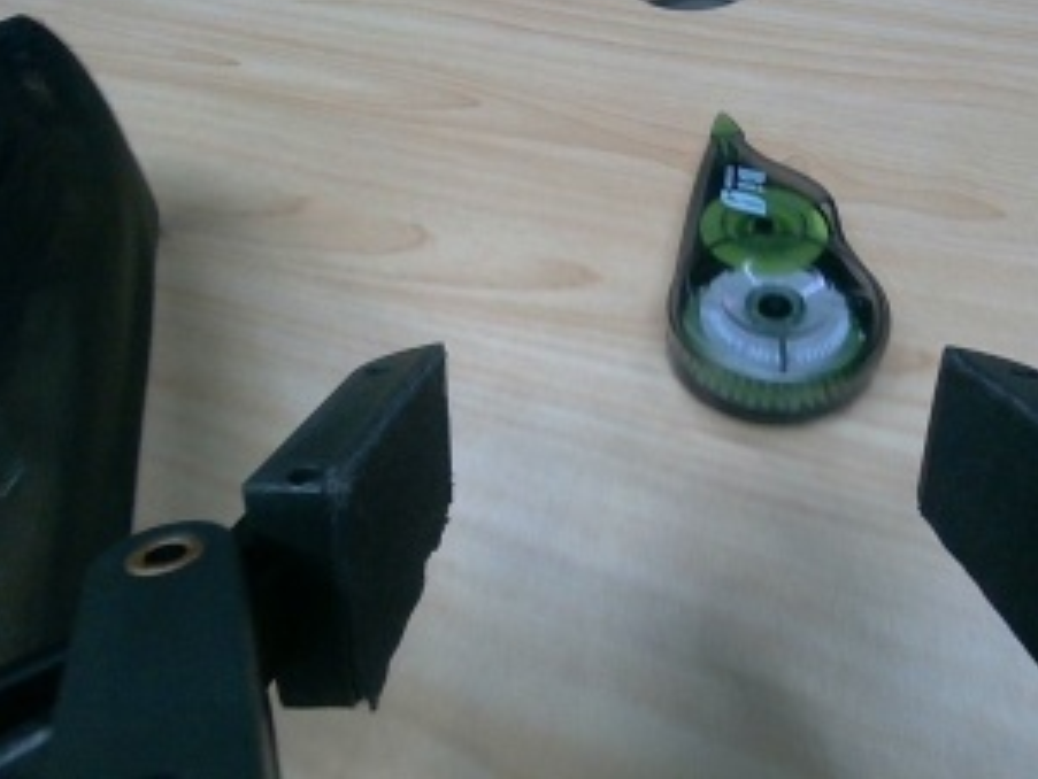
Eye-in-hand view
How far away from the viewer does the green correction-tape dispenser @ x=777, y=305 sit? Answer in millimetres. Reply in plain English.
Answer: From where the picture was taken, the green correction-tape dispenser @ x=777, y=305 is about 166 mm away.
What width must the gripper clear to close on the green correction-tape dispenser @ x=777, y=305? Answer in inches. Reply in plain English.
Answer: To fit around the green correction-tape dispenser @ x=777, y=305, the fingers should spread 1.9 in.
